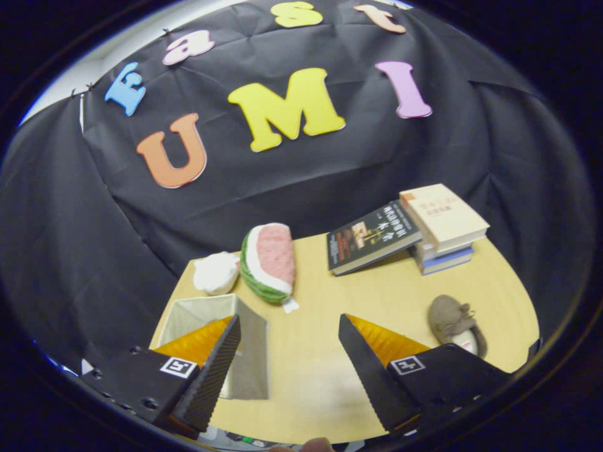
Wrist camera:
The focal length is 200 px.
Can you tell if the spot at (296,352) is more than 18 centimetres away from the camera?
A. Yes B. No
A
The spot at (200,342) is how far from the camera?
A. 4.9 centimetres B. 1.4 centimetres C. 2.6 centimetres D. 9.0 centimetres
D
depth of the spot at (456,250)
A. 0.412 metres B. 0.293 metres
A
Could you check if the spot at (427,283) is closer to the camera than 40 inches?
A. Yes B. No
A
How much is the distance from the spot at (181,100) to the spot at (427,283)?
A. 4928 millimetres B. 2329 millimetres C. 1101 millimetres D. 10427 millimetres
C
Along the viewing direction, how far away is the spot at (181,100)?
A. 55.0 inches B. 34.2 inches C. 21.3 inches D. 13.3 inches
C
